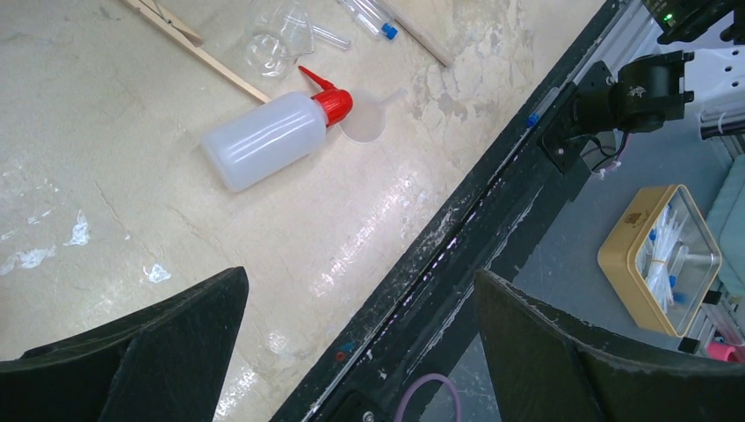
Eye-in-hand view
Query: If the gripper needs to retreat from the bottle at pixel (262, 141), does it go left or right from the camera's viewpoint?
Result: Right
Query: Scanning the camera image from right to left, does the bottle at pixel (262, 141) show up earlier than the gripper?
Result: No
